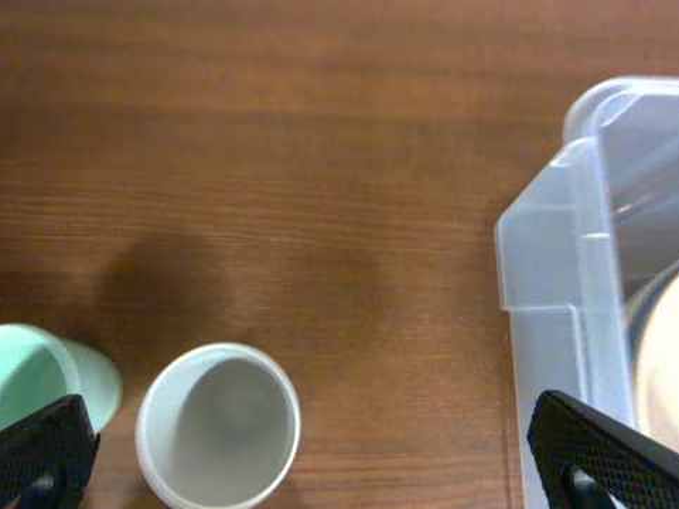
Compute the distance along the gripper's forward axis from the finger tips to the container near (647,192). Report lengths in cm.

around 20 centimetres

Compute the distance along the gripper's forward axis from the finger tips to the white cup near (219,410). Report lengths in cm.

around 15 centimetres

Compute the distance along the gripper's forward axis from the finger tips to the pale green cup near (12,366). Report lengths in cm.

around 14 centimetres

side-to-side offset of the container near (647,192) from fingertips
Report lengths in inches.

right 8 inches

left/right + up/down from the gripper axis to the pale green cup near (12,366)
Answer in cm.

left 18 centimetres and down 11 centimetres

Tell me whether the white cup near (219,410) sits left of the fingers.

yes

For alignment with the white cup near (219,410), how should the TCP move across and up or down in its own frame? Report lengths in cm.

left 6 centimetres and down 15 centimetres

